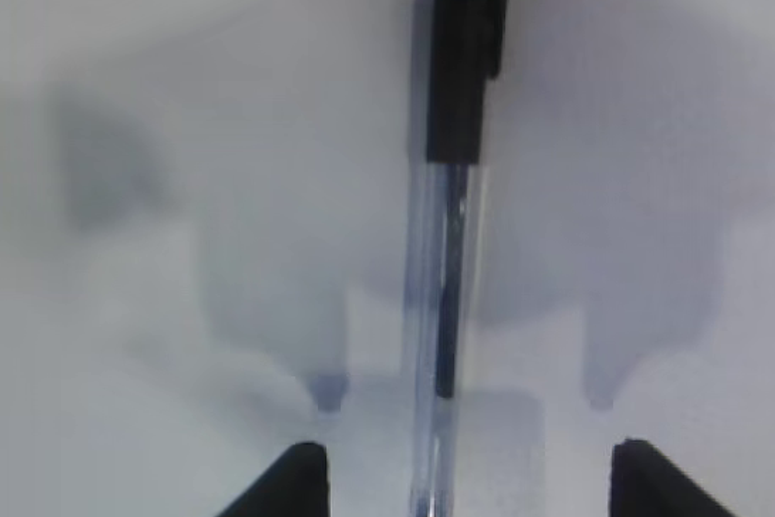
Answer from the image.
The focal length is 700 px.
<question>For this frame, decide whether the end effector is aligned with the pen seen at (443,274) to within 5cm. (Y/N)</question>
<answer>Y</answer>
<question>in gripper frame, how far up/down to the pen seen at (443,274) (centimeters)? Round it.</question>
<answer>up 3</answer>
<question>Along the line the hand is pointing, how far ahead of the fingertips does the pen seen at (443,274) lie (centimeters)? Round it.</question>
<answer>3</answer>
